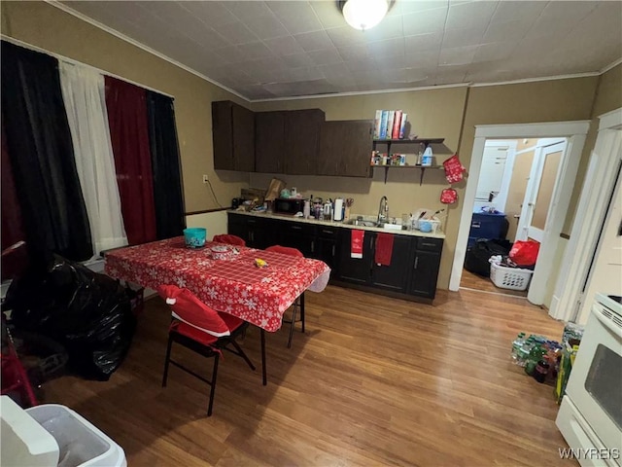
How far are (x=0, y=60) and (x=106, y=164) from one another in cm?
85

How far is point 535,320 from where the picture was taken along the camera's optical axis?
9.31ft

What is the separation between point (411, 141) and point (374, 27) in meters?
1.49

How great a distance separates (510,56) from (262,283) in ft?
9.97

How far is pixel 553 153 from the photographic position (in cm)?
353

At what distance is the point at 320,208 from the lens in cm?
361

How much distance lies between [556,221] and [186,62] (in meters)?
4.62

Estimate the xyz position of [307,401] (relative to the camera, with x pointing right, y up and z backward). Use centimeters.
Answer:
(-2, -114, -172)

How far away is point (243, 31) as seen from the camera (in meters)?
2.16

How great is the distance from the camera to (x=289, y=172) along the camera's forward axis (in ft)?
12.3

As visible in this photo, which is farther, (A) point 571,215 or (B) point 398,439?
(A) point 571,215

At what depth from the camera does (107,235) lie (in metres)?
2.41

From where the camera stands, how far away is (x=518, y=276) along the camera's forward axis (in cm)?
355

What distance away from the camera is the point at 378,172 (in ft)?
11.8

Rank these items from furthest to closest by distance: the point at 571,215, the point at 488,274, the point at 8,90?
the point at 488,274 → the point at 571,215 → the point at 8,90

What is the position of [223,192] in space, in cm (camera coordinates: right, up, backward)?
(-132, 62, -381)

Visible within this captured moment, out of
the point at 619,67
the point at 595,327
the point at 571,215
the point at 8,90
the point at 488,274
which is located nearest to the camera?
the point at 595,327

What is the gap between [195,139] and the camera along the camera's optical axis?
3230mm

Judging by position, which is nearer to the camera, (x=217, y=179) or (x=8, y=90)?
(x=8, y=90)

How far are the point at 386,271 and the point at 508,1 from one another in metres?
2.56

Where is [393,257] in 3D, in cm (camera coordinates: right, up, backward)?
(102, -30, -315)

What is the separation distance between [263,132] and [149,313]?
2.78 m
